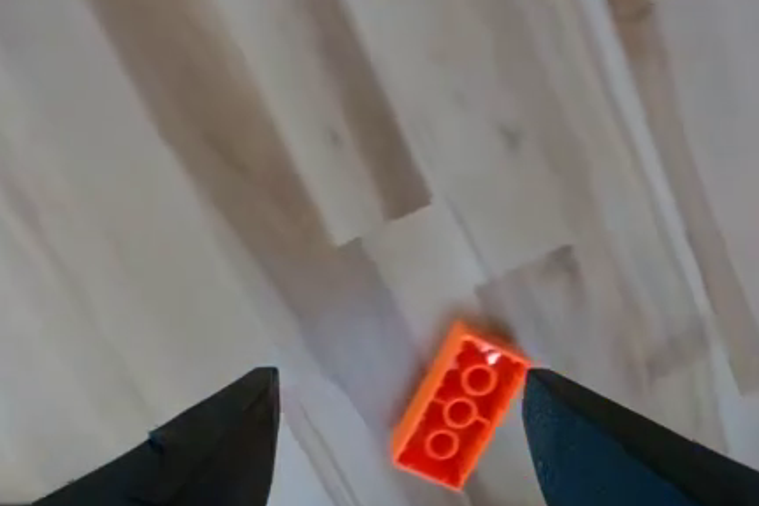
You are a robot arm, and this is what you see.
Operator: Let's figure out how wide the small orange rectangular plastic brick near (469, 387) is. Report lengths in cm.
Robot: 3.6 cm.
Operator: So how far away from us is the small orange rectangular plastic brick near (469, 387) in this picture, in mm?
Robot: 236 mm.
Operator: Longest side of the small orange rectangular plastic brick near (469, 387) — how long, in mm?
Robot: 64 mm.
